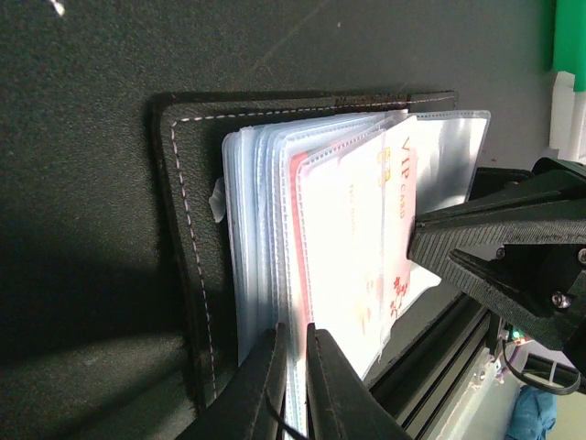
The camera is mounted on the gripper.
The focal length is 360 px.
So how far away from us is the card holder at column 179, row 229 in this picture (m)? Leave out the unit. 0.079
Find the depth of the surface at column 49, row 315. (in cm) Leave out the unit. 6.3
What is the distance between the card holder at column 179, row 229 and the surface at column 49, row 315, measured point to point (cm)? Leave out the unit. 2.8
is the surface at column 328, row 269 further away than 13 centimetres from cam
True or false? false
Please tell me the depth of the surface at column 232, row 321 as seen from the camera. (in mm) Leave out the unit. 94
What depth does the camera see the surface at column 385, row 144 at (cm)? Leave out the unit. 11.6
